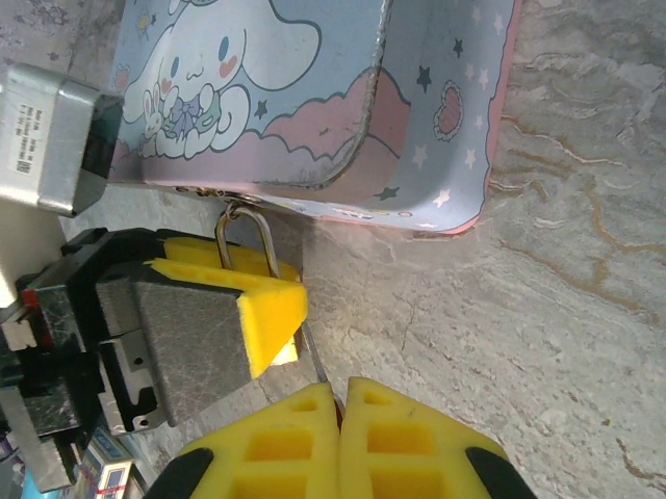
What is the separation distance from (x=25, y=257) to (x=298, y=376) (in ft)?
0.390

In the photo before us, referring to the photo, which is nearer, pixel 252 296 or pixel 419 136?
pixel 419 136

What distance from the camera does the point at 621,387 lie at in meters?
0.110

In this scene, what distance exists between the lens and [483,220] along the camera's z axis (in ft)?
0.467

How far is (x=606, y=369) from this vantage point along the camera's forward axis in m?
0.112

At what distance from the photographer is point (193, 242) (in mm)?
187

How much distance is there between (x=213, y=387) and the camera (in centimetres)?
15.0

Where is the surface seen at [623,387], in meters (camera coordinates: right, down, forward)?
(0.079, 0.037, 0.109)

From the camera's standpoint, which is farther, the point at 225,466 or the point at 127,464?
the point at 127,464

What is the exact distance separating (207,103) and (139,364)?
95 millimetres

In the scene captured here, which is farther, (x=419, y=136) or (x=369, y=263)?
(x=369, y=263)

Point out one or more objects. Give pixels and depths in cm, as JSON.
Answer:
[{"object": "marble-look table", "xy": [583, 260], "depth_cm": 12.0}, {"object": "key", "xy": [315, 359], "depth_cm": 18.3}]

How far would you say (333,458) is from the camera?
6.1cm

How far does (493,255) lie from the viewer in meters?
0.138

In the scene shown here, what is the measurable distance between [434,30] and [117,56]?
172mm

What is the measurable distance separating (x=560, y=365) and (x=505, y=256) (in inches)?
1.47

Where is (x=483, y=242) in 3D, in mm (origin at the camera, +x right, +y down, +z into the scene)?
(52, -3, 141)

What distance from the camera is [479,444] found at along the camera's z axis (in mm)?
64
